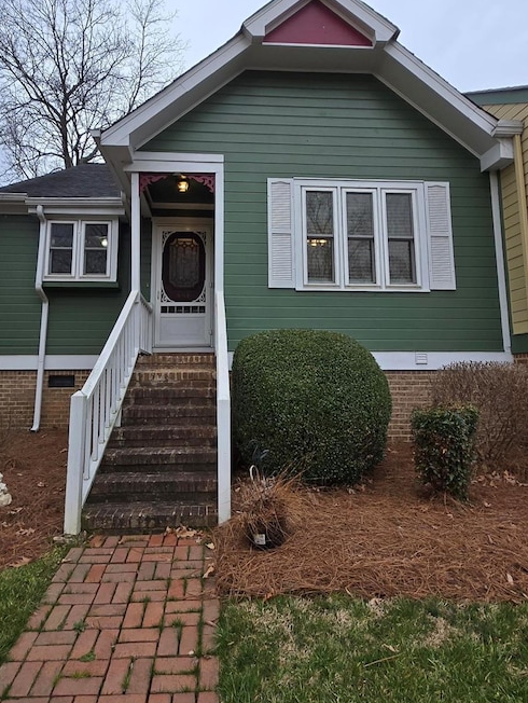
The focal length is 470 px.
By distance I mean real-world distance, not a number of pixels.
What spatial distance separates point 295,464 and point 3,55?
61.0 feet

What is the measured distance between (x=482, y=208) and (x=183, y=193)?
4.86 m

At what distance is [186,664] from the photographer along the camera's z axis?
237 cm

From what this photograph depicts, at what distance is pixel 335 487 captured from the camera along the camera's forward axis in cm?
484

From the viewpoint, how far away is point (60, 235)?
8.12 m

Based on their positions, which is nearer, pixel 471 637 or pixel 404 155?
pixel 471 637

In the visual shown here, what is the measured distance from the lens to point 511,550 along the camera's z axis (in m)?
3.43

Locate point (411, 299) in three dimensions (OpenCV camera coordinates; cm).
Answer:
(224, -81, 718)

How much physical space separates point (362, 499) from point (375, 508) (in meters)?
0.29

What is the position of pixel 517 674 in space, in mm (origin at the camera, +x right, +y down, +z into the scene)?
(1161, 1473, 2304)

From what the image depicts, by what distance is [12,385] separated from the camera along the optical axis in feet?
26.7

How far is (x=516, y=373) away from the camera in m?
5.55

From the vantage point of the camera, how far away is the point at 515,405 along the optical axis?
5274mm

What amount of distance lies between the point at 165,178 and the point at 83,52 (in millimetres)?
14356

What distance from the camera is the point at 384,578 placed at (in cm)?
308

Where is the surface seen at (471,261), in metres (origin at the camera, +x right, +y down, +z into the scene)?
(3.24, -1.42, 7.33)

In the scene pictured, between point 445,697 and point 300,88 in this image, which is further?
point 300,88

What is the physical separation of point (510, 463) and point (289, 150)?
5.22m

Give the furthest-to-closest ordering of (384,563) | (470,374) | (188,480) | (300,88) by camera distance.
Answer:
(300,88) > (470,374) > (188,480) > (384,563)

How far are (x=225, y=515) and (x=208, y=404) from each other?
172 centimetres

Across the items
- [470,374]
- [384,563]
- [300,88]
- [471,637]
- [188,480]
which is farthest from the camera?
[300,88]

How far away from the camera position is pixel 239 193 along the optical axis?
22.8ft

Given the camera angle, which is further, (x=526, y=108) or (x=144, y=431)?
(x=526, y=108)
